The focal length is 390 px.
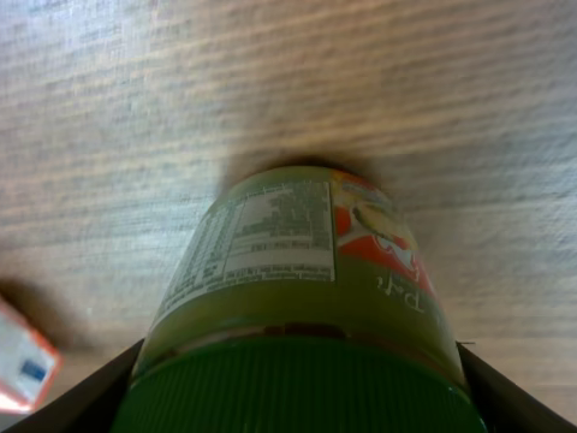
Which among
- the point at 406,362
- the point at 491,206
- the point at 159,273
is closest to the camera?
the point at 406,362

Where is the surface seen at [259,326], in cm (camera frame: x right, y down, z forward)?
(-0.5, 1.8, 6.3)

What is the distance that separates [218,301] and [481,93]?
0.077 metres

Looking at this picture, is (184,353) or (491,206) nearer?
(184,353)

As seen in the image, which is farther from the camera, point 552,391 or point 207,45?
point 552,391

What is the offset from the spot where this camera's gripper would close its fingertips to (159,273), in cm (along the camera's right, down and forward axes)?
(-5.1, -1.3, 5.1)

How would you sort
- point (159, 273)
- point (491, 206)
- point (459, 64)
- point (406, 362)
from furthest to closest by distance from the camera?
1. point (159, 273)
2. point (491, 206)
3. point (459, 64)
4. point (406, 362)

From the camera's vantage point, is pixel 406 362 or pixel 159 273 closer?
pixel 406 362

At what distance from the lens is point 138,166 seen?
118 mm

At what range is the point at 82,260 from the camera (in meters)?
0.148

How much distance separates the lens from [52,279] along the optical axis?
15.7 cm

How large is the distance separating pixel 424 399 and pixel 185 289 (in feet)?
0.158

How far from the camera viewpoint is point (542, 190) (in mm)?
104

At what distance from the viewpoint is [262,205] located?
0.091m

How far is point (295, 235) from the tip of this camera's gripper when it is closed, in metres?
0.035

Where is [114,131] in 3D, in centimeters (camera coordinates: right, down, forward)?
(-4.9, -2.4, 11.2)

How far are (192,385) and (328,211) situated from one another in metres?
0.045

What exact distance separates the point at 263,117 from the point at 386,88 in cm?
3.2

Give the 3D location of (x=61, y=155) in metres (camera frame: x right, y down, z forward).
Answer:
(-0.068, -0.018, 0.119)

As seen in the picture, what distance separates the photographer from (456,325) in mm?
142

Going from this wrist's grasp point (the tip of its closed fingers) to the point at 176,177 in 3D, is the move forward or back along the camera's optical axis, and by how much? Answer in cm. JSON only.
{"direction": "forward", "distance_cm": 2.4}

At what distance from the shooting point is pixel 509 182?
0.342 feet

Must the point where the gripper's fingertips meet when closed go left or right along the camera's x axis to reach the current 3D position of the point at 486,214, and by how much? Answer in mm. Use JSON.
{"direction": "right", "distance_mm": 55}

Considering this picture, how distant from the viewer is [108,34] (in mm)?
95

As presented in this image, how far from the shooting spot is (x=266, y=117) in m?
0.103

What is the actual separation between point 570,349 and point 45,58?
0.196 metres

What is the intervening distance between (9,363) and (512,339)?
0.200 metres
